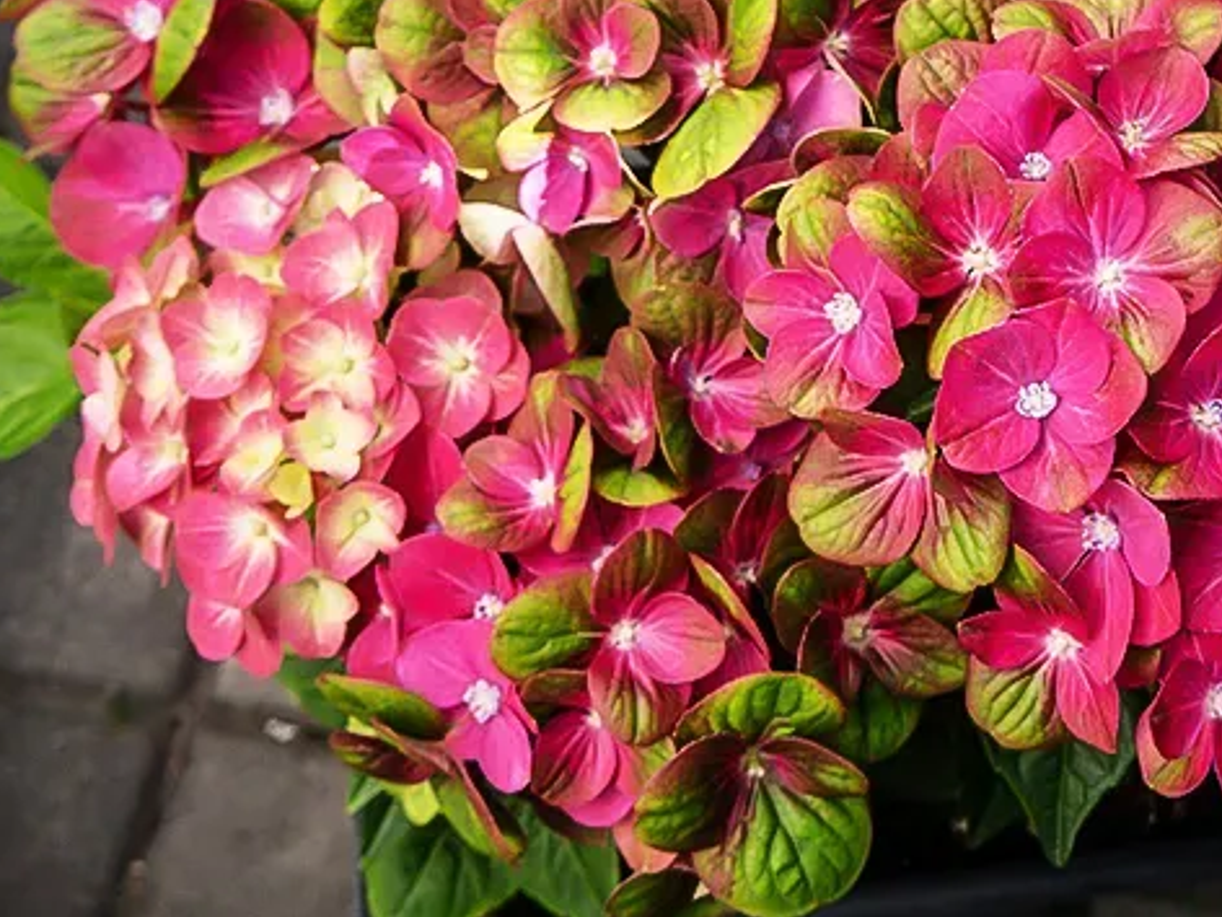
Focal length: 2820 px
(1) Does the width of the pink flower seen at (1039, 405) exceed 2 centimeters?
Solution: yes
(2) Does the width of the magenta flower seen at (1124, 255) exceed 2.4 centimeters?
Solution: yes
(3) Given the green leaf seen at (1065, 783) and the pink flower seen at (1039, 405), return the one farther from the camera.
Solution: the green leaf
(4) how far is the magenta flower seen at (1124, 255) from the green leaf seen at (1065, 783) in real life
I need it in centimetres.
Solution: 13.3 centimeters
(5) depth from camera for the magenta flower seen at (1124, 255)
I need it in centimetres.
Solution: 50.9 centimeters
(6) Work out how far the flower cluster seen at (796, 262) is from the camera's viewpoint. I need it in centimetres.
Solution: 52.3 centimeters
